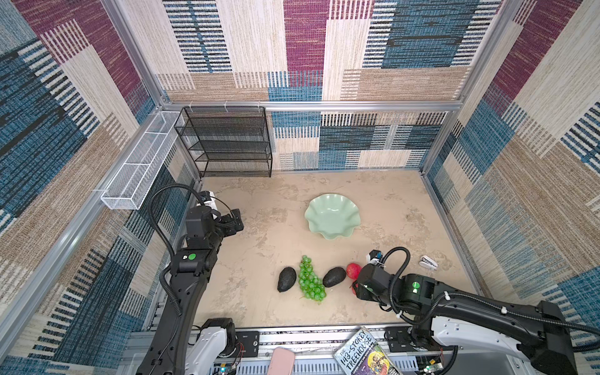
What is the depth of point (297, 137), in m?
1.119
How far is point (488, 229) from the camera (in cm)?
85.5
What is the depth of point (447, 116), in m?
1.035
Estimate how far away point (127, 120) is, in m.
0.784
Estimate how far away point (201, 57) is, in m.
0.832
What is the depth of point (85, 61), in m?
0.628
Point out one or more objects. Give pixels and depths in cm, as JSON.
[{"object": "black wire shelf rack", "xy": [222, 141], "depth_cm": 112.5}, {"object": "treehouse book", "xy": [362, 354], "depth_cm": 70.9}, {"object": "pink phone", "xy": [282, 361], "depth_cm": 70.1}]
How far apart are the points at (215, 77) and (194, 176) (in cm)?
54.6
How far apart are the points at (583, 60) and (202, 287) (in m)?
1.005
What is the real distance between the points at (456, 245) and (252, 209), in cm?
90.6
